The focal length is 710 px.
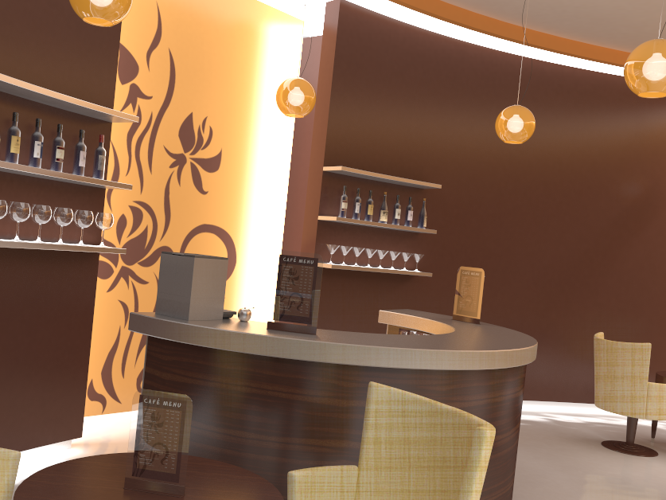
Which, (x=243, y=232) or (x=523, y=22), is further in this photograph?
(x=523, y=22)

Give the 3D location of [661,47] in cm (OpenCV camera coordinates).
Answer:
(163, -101, 359)

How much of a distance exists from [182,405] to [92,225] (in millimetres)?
2654

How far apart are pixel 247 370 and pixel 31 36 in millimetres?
2376

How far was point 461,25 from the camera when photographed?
7.00 meters

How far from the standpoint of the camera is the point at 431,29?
7274mm

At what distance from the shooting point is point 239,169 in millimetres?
6632

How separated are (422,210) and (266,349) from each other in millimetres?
3904

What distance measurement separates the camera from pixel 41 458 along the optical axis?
14.7 ft

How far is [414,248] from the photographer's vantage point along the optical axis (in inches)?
281

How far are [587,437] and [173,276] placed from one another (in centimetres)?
481

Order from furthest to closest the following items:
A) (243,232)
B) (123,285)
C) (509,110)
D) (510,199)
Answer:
(510,199) > (243,232) > (123,285) > (509,110)

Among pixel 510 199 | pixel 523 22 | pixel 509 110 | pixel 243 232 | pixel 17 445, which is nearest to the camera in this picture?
pixel 17 445

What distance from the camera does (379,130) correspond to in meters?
6.80

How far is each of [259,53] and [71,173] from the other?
2.82m

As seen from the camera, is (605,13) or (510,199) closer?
(605,13)

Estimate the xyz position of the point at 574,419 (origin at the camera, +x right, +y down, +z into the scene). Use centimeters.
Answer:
(257, 181, 762)

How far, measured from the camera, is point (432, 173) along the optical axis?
23.7ft

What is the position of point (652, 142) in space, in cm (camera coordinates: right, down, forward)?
(361, -121, 818)

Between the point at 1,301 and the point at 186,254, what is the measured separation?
49.6 inches

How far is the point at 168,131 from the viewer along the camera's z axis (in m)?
5.99

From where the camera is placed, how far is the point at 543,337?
25.9ft

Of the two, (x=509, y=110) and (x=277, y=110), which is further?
(x=277, y=110)
